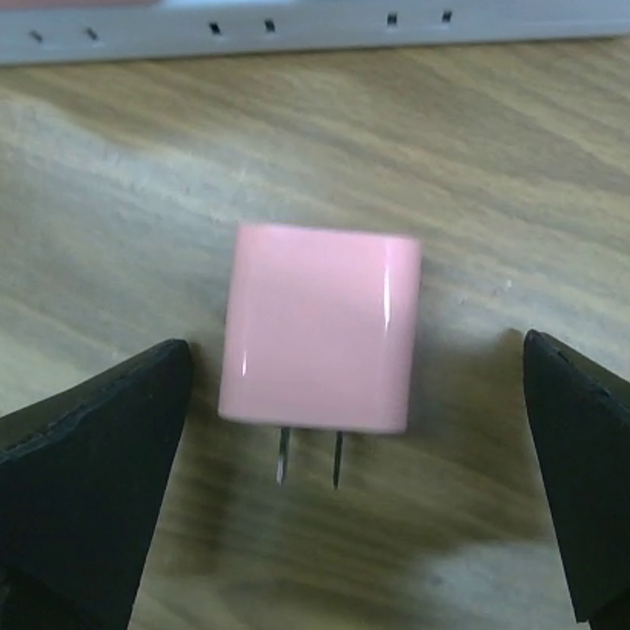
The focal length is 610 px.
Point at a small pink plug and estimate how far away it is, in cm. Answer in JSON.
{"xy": [323, 300], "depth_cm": 12.9}
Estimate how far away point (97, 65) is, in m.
0.157
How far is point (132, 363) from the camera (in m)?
0.125
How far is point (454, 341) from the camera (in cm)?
15.5
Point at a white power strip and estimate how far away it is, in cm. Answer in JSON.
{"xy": [231, 3], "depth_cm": 13.3}
